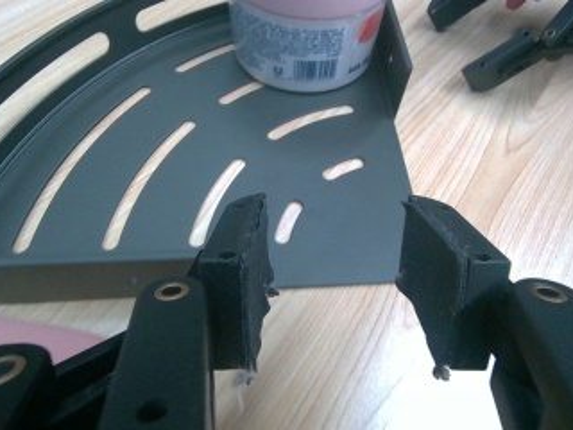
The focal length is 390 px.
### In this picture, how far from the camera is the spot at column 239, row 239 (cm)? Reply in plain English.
It's about 8 cm away.

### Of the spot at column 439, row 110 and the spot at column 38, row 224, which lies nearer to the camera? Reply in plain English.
Going with the spot at column 38, row 224.

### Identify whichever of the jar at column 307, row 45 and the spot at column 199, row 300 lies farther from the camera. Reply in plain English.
The jar at column 307, row 45 is the farther one.

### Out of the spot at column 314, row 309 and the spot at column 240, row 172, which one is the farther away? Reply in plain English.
The spot at column 240, row 172 is more distant.

